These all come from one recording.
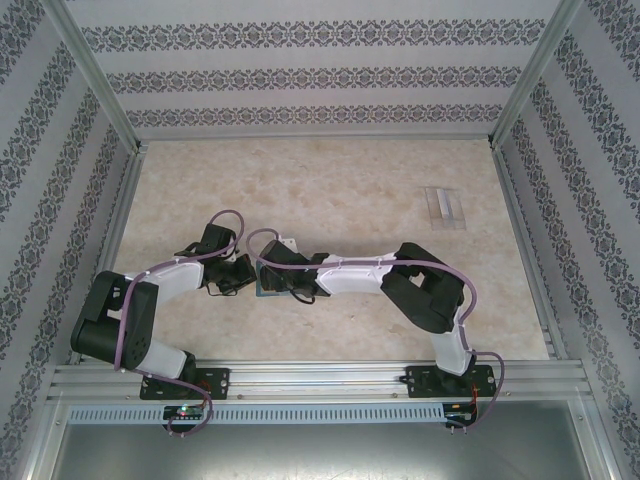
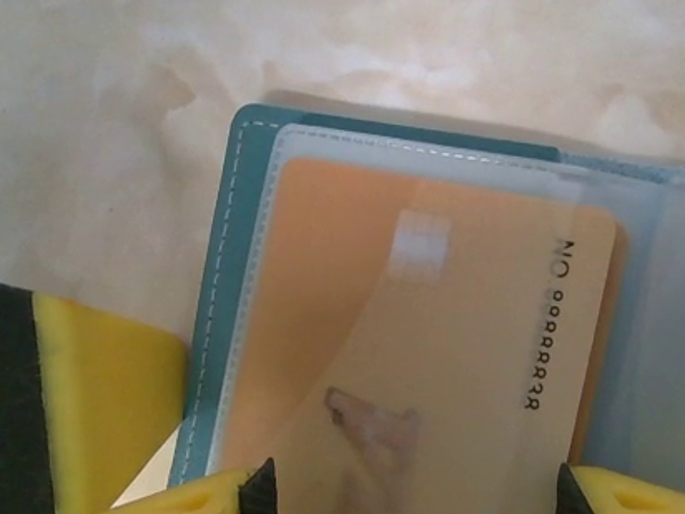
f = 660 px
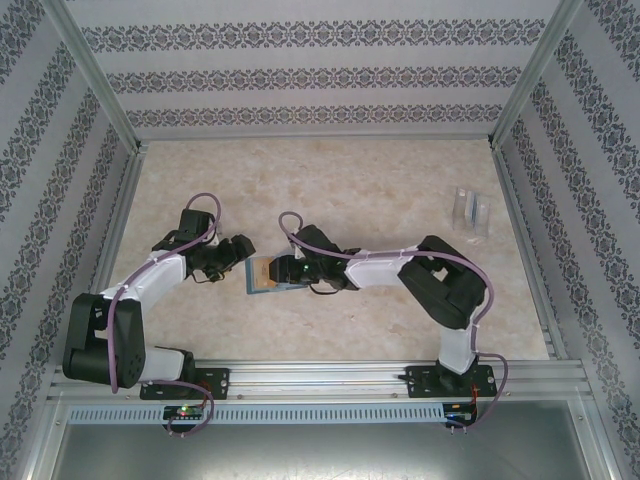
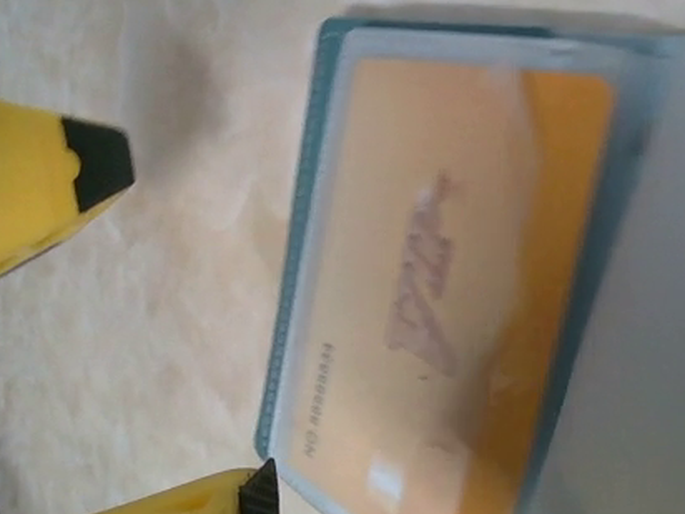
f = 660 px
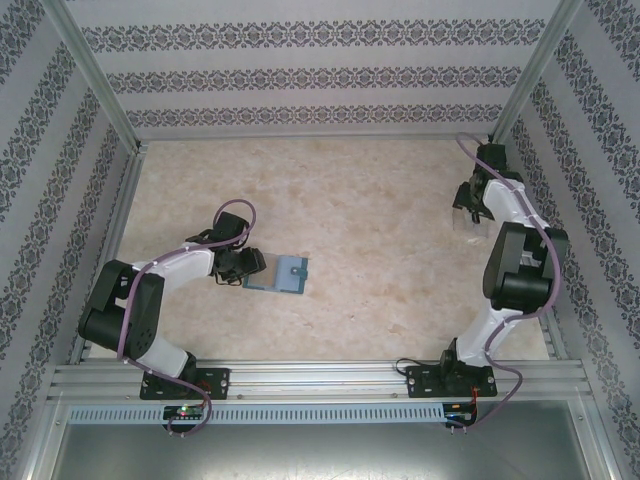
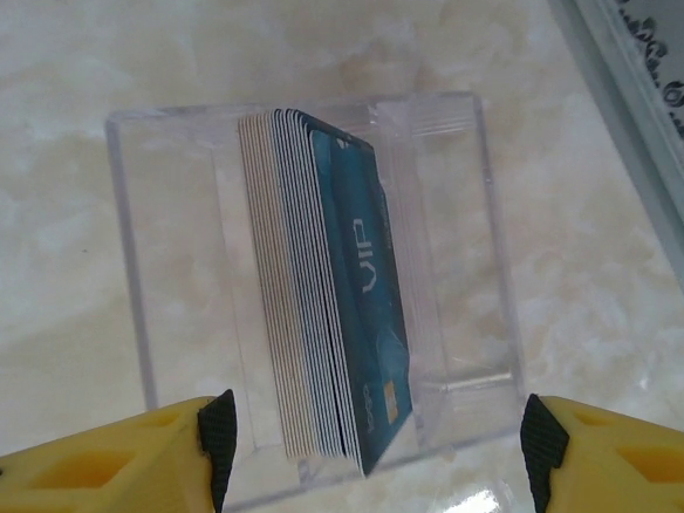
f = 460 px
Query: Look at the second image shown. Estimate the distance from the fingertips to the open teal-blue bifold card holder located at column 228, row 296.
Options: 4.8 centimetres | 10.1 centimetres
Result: 4.8 centimetres
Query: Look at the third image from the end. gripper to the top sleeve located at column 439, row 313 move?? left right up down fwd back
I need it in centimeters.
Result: 0.5 centimetres to the right / 1.5 centimetres up / 2.7 centimetres forward
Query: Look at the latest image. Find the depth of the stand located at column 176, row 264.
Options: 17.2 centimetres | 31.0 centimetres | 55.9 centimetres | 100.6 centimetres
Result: 17.2 centimetres
